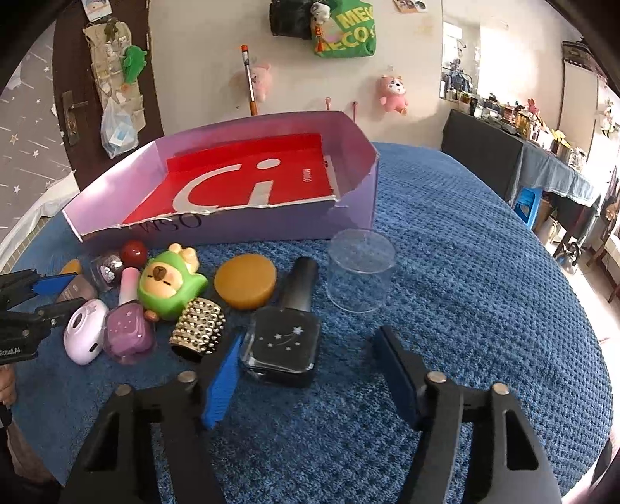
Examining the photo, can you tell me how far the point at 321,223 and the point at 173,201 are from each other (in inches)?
8.11

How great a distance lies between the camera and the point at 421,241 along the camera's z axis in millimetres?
178

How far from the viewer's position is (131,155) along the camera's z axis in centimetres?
24.9

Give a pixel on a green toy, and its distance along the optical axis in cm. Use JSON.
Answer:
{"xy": [167, 282], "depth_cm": 12.0}

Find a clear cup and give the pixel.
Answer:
(360, 271)

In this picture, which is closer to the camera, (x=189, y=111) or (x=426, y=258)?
(x=426, y=258)

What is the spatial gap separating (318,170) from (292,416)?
260 mm

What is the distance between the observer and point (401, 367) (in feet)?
0.262

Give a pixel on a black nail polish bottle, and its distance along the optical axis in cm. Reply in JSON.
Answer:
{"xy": [285, 337], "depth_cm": 10.6}

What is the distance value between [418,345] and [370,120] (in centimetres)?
143.0

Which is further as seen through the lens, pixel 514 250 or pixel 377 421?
pixel 514 250

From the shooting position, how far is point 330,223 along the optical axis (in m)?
0.169

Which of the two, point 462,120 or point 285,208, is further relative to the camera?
point 462,120

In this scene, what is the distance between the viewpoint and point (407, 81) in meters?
0.977

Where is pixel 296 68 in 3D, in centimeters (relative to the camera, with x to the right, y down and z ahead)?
(-7.6, -109.5, 94.6)

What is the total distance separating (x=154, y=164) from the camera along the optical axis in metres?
0.308

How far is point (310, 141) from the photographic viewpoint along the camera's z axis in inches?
12.39

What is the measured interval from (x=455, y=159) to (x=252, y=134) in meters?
1.346

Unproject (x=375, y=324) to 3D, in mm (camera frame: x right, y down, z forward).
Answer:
(37, 31, 129)

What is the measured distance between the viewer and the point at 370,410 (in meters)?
0.095
